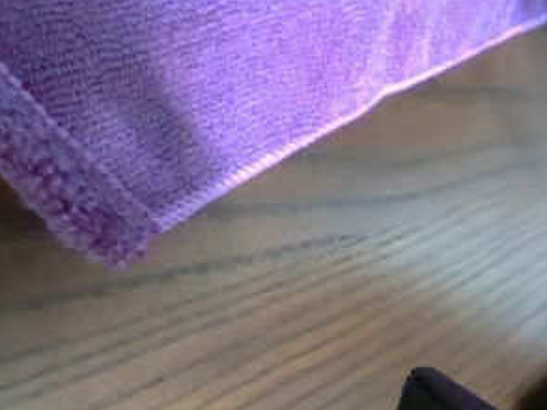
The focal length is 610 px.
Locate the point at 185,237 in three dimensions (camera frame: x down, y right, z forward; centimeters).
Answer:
(0.8, -2.1, 14.4)

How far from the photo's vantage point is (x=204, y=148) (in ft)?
0.462

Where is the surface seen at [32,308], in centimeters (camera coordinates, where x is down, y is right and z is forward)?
(2.1, -4.8, 11.6)

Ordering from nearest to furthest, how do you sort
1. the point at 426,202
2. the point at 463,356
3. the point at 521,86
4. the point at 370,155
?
1. the point at 370,155
2. the point at 426,202
3. the point at 463,356
4. the point at 521,86

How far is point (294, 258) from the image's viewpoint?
0.173m

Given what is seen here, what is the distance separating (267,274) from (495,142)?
132 millimetres

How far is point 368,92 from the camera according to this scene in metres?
0.182

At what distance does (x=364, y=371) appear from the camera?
7.88 inches

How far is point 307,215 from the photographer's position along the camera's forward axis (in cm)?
17.6

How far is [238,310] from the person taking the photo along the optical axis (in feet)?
0.519

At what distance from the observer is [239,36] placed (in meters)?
0.142

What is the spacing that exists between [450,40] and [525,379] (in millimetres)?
156

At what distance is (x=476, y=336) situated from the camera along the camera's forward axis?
252 millimetres

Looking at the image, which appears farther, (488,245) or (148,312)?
(488,245)

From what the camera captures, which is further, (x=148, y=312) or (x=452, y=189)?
(x=452, y=189)

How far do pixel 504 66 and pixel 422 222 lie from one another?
8.2cm

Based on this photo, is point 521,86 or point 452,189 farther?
point 521,86

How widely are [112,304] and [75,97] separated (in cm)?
4.6

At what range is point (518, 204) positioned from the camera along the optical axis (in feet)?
0.890

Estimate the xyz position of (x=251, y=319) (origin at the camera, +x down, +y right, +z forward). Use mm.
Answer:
(30, -7, 162)

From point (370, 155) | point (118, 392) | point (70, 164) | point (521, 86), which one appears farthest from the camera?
point (521, 86)

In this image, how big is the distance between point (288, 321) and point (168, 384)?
4.2 centimetres

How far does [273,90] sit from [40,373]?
0.086 m
